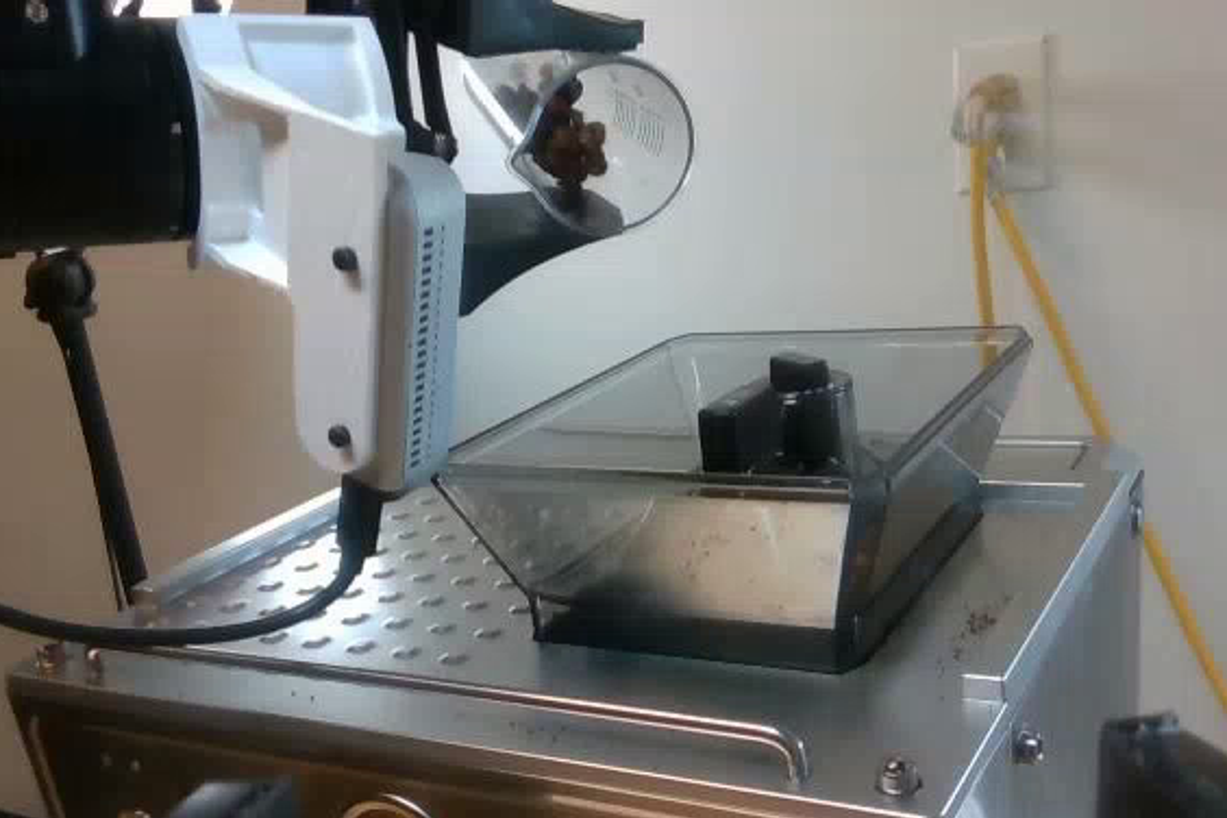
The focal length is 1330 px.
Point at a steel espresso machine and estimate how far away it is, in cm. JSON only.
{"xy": [697, 712], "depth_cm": 32.8}
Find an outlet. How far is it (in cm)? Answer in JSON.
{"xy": [1027, 151], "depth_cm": 107.5}
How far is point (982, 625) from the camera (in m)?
0.357
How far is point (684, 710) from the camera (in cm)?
32.9
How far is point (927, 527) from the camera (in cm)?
39.1
